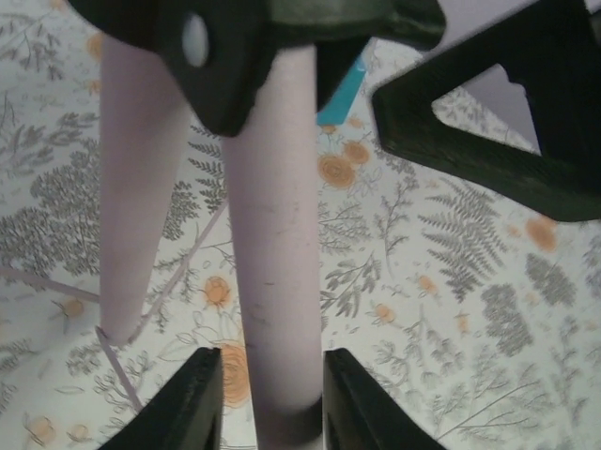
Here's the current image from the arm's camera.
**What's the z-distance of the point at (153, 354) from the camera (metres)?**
0.245 m

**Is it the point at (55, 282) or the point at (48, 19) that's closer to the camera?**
the point at (55, 282)

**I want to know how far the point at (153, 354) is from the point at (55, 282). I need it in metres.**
0.076 m

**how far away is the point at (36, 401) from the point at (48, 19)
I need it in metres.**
0.327 m

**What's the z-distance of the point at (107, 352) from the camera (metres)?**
0.234 m

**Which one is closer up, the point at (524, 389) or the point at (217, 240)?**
the point at (217, 240)

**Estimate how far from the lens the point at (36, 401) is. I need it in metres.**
0.208 m

